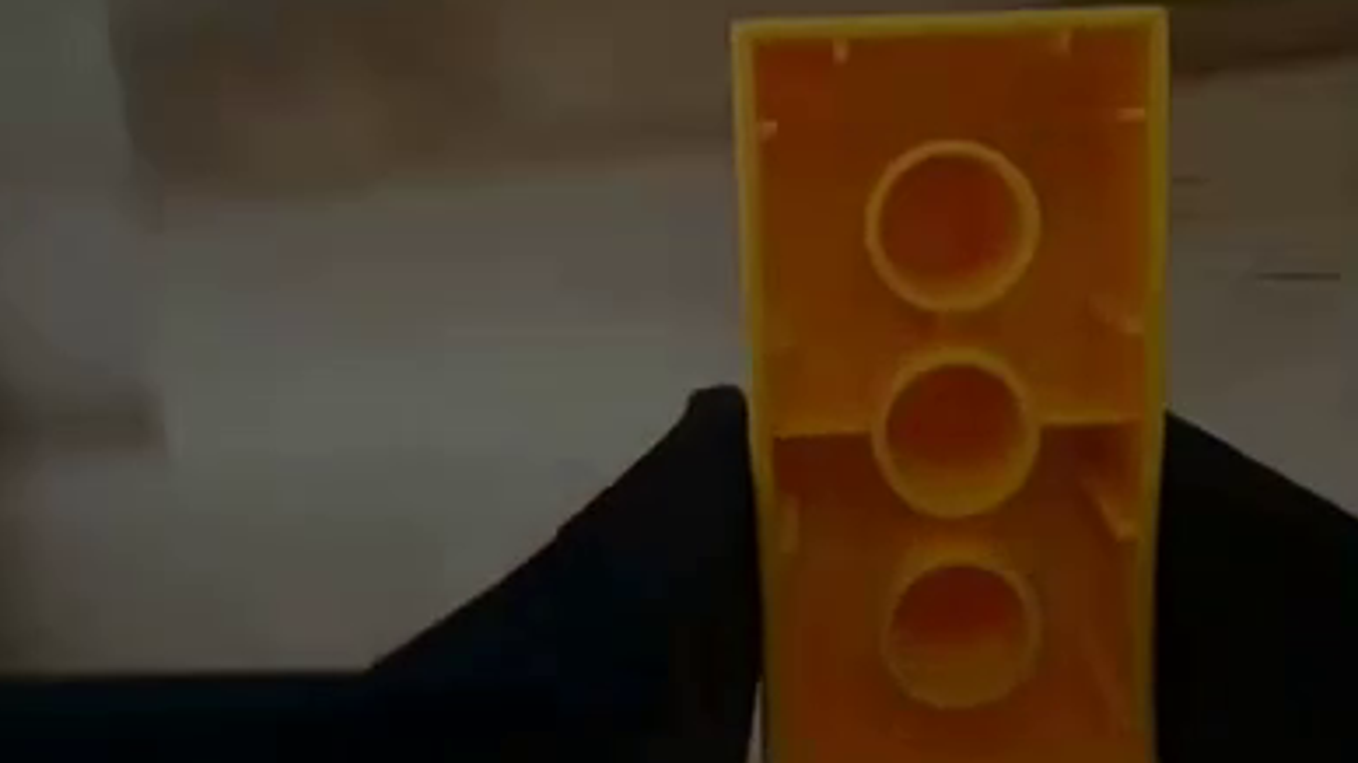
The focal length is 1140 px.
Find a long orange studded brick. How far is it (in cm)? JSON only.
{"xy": [950, 320], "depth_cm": 8.6}
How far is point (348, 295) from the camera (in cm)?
17.4
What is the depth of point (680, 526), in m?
0.076
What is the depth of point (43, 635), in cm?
19.7
